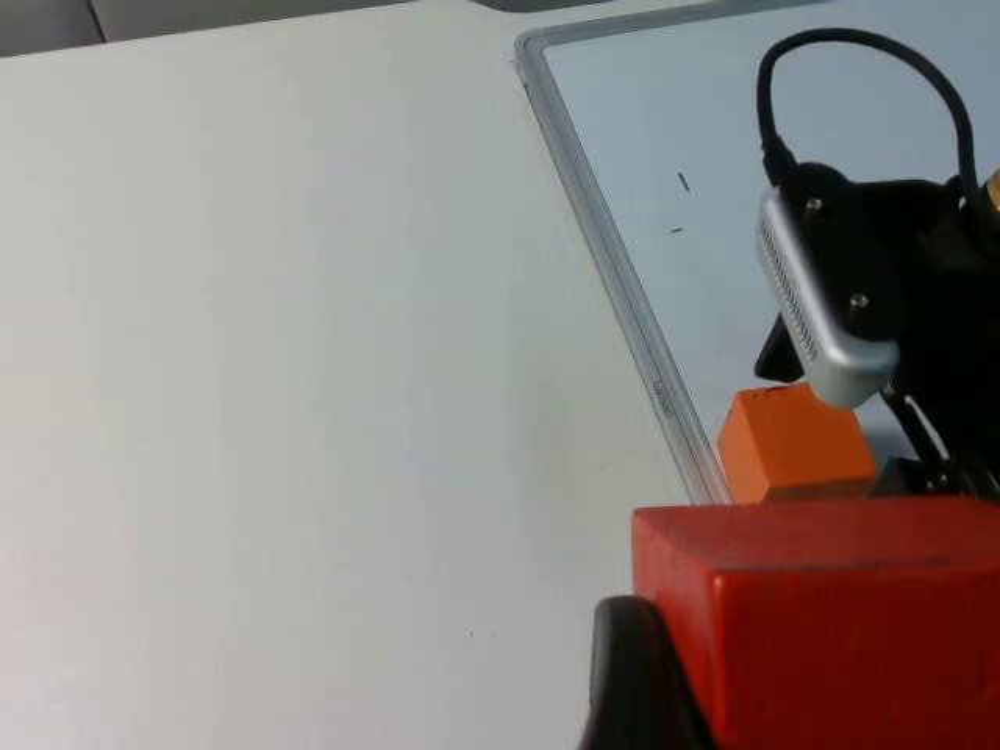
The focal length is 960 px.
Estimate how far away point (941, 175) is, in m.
0.58
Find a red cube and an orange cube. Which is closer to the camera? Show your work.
Red cube: at (844, 627), depth ≈ 9.3 cm
Orange cube: at (794, 444), depth ≈ 42.0 cm
Depths: 9.3 < 42.0
Closer: red cube
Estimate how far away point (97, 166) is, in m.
0.57
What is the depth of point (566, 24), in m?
0.65
